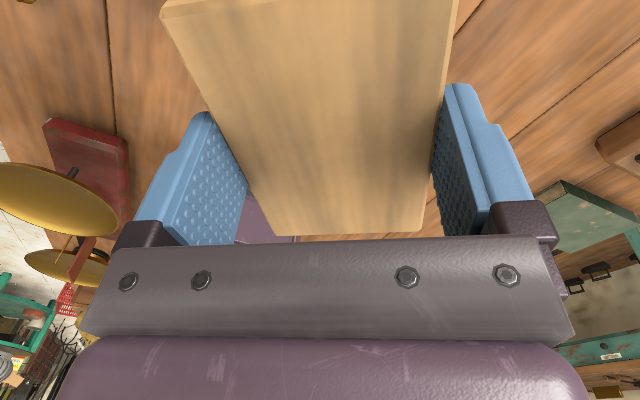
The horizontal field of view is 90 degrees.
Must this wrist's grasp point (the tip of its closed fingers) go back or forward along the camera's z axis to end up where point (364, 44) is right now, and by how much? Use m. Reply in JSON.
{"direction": "back", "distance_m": 0.040}

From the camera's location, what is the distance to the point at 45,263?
635 mm

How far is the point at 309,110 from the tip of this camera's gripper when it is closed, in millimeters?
22

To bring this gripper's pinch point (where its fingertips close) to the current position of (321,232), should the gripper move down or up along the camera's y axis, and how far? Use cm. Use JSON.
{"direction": "down", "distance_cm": 4.3}

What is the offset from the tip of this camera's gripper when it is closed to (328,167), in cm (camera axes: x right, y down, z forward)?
(0.0, 1.2, 0.2)

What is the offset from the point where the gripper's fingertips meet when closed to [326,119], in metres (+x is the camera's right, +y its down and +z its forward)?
(-0.002, -0.003, -0.018)

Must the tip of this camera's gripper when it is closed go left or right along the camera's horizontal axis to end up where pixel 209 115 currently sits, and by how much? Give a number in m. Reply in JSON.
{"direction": "left", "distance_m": 0.045}

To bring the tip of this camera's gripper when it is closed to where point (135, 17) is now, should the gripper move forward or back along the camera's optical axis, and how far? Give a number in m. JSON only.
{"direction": "forward", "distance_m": 0.235}

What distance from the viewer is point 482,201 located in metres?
0.077

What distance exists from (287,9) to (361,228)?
0.359 ft

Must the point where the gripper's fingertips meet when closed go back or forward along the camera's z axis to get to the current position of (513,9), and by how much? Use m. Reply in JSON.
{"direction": "forward", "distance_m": 0.208}

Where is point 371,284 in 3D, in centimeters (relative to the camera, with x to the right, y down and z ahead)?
(1.0, 1.6, 6.2)

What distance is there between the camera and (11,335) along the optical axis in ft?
12.225

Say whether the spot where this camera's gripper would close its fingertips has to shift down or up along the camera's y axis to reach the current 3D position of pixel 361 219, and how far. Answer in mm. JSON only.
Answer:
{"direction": "down", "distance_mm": 35}

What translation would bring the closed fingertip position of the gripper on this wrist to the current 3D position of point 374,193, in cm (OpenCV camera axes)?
(2.0, 2.2, 1.4)

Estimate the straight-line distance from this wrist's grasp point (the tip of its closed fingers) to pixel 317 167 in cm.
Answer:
1.3

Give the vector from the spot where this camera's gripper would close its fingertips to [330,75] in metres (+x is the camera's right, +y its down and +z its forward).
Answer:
(-0.001, -0.013, -0.031)

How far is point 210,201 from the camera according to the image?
112 mm

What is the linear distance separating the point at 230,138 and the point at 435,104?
0.074m
